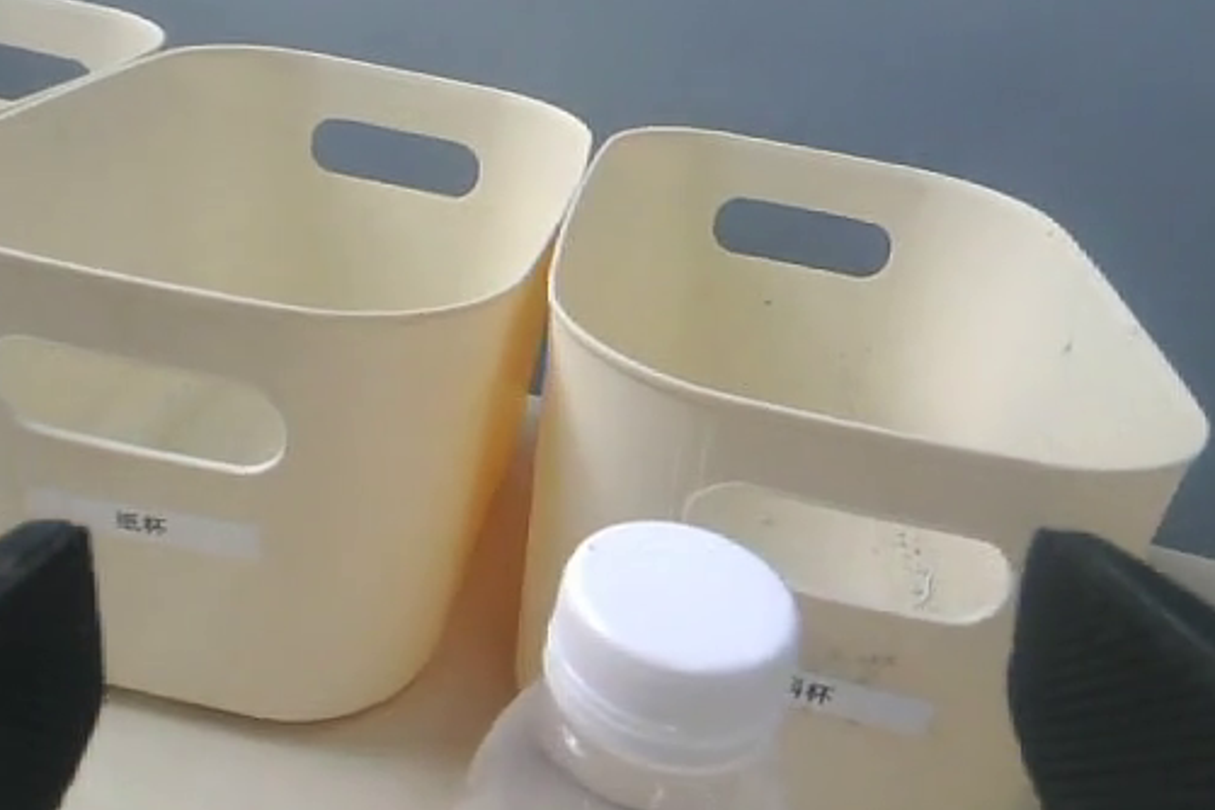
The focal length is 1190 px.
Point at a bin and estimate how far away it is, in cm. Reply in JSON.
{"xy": [221, 350], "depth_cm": 29.2}
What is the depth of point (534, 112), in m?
0.501
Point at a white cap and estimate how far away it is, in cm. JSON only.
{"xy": [668, 656], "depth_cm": 17.7}
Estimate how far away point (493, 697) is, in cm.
37.7
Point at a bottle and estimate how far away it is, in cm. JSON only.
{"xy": [626, 789], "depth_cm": 18.5}
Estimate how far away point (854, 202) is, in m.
0.506
